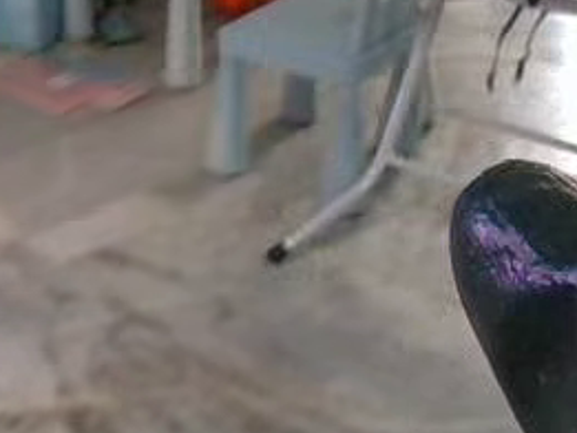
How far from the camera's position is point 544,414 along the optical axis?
0.274 feet

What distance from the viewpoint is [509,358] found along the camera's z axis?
0.291 feet

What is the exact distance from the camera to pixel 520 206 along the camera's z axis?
92mm

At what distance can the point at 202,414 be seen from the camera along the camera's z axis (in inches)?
46.93

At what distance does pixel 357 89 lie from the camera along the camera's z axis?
1.481m

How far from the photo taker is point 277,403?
3.992 feet

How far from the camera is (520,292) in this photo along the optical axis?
8.6cm

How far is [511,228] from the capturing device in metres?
0.092
